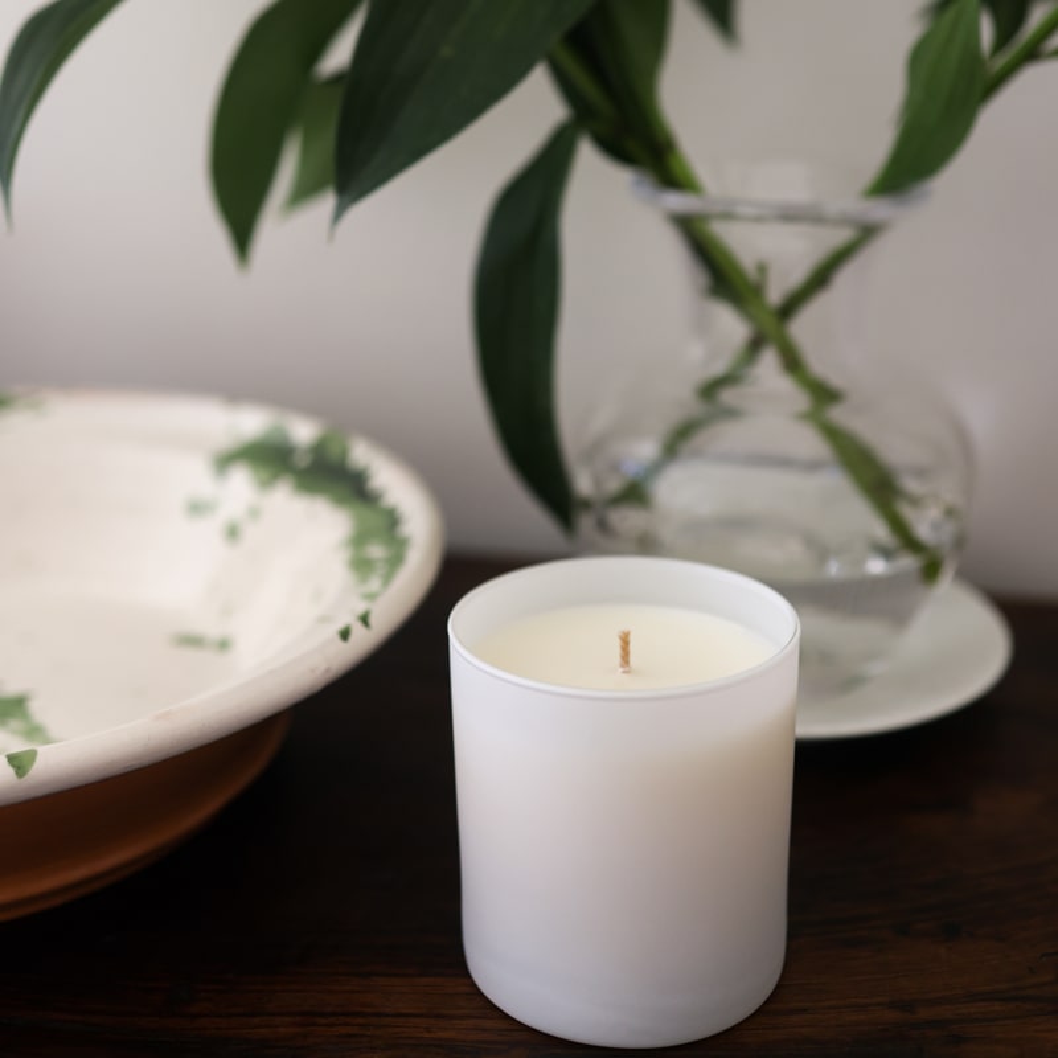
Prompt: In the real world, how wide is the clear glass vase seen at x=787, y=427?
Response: Around 10.7cm across.

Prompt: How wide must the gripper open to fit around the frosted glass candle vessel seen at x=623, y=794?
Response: Looks like 7.5cm.

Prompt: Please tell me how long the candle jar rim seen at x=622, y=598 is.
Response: I'd guess 8.1cm.

